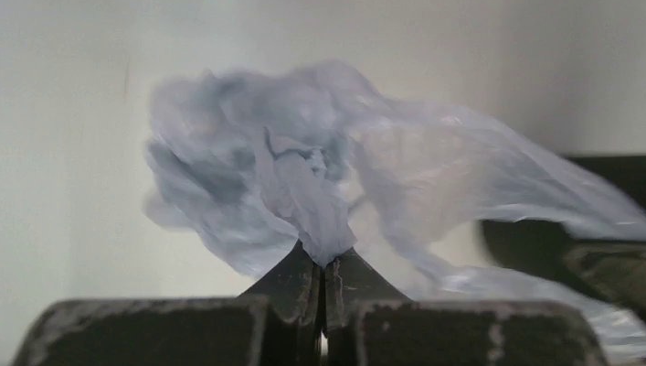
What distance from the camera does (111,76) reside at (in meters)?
0.411

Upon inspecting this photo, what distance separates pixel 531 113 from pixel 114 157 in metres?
0.551

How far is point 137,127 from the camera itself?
0.424 m

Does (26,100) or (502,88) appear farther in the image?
(502,88)

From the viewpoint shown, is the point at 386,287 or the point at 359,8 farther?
the point at 359,8

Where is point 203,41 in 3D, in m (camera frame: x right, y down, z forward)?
(-0.131, -0.155, 0.431)

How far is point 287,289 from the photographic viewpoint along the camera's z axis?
0.272 ft

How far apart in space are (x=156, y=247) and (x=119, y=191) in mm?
74

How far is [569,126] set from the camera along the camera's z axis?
0.586 m

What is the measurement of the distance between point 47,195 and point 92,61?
0.146 m

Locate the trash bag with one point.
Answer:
(304, 161)

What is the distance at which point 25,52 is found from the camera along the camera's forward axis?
38.8 centimetres

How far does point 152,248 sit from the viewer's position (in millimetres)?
445

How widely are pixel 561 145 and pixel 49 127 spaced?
2.190 feet

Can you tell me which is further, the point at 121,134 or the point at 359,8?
the point at 359,8

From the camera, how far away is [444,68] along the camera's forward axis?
20.29 inches

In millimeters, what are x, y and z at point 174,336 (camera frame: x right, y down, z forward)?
(-12, 12, 32)

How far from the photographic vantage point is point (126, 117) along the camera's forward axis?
1.378 feet
